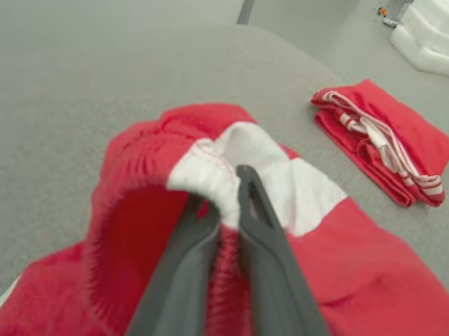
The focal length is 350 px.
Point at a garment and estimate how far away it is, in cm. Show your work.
Location: (396, 146)
Edge pixels: (318, 92), (441, 184)
Size in pixels = √((441 - 318)² + (184 - 92)²) = 154 px
Actual size ≈ 16.0 cm
Distance from the camera = focal length · actual size / size in pixels = 350 · 16.0 / 154 = 36.4 cm
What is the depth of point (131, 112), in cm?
32.3
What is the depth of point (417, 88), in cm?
164.0
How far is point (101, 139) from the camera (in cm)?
28.9
